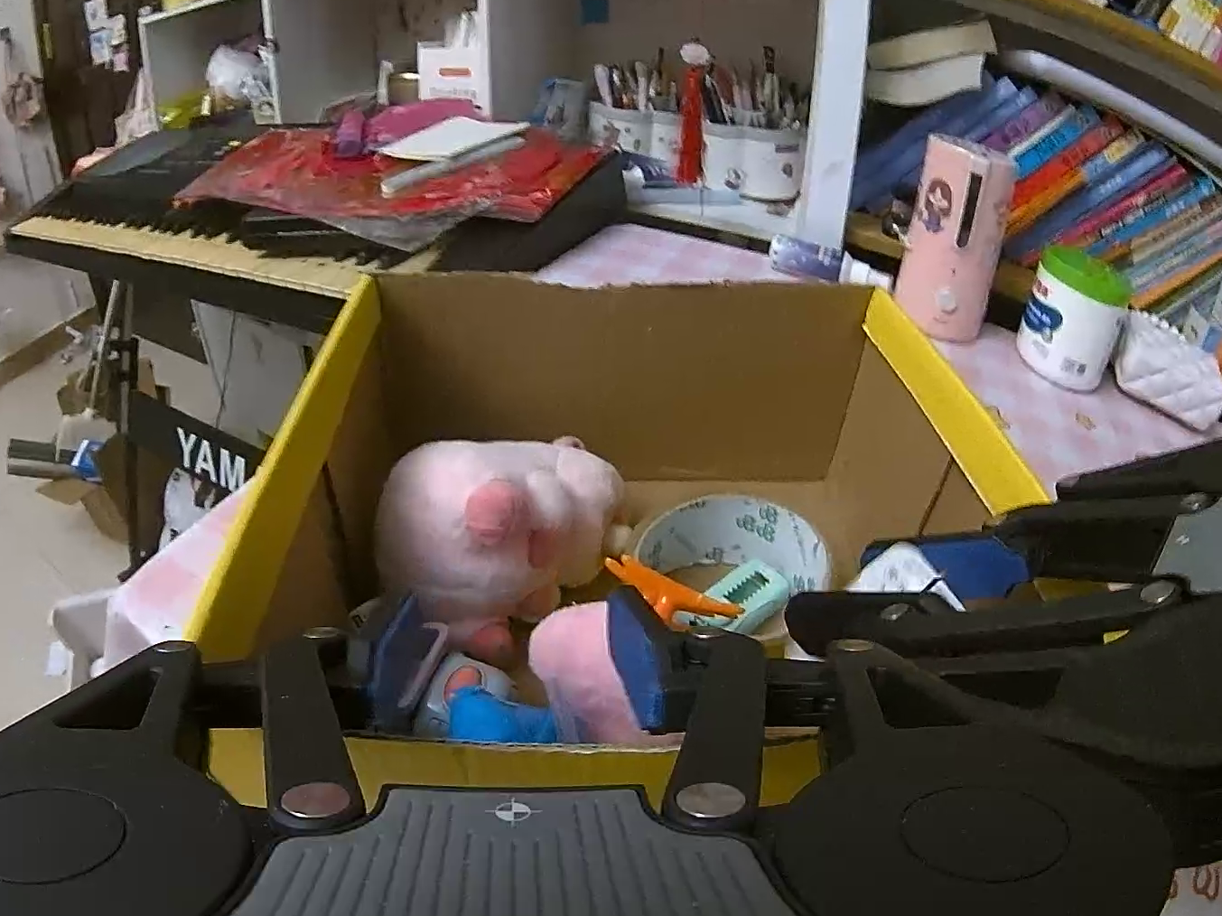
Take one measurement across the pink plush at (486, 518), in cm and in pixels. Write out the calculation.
Physical size ~ 8.0 cm
Endpoints: (406, 455), (570, 586)
Size in the image = sqrt((570 - 406)**2 + (586 - 455)**2) = 210 px
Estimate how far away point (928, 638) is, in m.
0.109
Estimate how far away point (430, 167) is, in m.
0.601
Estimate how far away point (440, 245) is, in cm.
56.2
